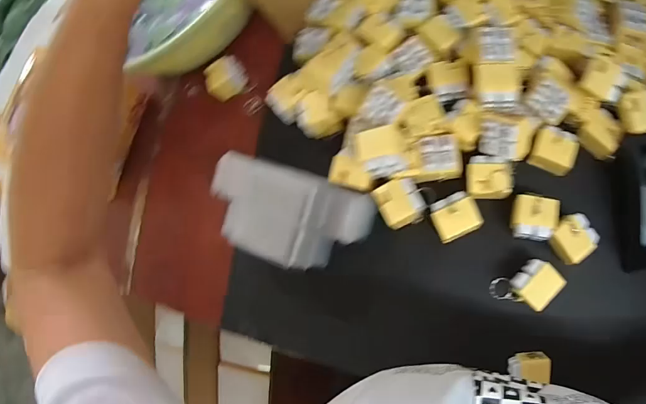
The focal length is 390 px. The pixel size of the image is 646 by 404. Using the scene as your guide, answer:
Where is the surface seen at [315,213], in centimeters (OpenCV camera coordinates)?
(-0.8, 1.2, 43.4)

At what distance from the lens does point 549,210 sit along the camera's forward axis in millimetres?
358

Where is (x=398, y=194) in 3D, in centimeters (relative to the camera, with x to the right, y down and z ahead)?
(8.1, -0.8, 41.3)

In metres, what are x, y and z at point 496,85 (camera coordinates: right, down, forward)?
(0.179, -0.124, 0.364)

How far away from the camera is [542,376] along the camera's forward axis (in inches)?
12.67

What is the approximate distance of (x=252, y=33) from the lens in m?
0.612

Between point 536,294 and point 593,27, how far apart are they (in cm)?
33.6

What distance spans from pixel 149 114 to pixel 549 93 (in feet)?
2.039

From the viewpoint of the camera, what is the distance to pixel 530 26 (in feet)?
1.295

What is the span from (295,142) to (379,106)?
12.31 inches

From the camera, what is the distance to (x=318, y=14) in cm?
50.9

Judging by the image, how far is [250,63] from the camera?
592 millimetres

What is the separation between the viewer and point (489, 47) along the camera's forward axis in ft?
1.194

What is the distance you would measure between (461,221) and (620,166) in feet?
0.665

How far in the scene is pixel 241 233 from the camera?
0.470m

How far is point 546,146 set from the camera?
375 mm
